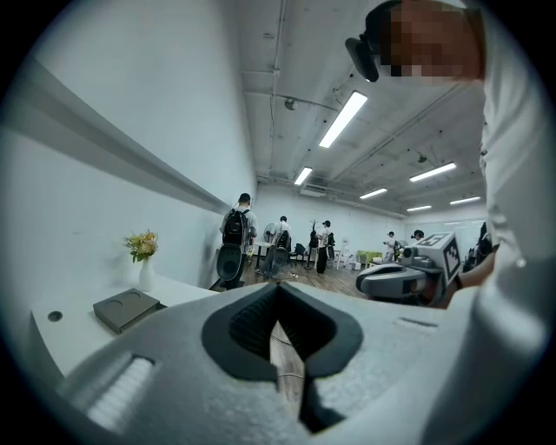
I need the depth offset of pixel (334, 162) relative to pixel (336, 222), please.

-1.55 meters.

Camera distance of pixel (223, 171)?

Close to 1.57 meters.

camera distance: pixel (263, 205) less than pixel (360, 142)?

No

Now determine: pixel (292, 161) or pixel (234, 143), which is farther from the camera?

Pixel (292, 161) is further away.

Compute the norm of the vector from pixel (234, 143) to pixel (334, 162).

roughly 3.02 meters

